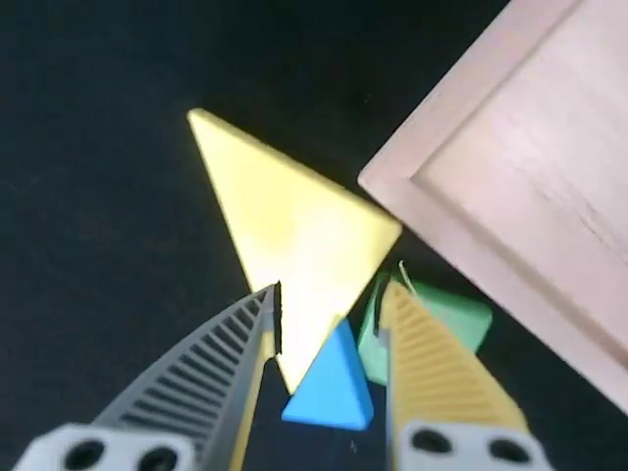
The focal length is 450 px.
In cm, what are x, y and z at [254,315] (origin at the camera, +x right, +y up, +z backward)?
(-1.3, -2.2, -11.4)

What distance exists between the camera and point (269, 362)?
0.496 feet

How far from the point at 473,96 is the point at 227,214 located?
72 millimetres

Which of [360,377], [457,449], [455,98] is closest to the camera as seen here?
[457,449]

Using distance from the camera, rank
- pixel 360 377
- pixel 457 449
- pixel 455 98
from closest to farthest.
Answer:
1. pixel 457 449
2. pixel 455 98
3. pixel 360 377

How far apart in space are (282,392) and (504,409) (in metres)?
0.09

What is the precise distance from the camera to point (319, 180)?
0.12 meters

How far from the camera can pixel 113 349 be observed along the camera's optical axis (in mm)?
156

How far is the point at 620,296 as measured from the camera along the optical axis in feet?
0.41

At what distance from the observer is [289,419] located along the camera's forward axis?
159 mm

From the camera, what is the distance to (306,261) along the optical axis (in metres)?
0.13

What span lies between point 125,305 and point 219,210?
4.9 centimetres

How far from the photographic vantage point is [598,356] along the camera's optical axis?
0.13m

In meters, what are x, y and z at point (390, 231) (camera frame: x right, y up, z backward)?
(0.024, 0.000, -0.124)

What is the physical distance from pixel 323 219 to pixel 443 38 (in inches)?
2.15

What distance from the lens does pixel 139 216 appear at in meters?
0.14

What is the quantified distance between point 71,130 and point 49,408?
0.11 metres

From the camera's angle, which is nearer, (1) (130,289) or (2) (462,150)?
(2) (462,150)

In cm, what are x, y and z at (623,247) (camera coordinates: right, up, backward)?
(8.7, -0.5, -12.1)

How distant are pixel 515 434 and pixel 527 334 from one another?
0.07 metres

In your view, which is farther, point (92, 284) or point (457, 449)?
point (92, 284)

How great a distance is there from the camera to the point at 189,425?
80 mm

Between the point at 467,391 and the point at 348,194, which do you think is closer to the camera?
the point at 467,391
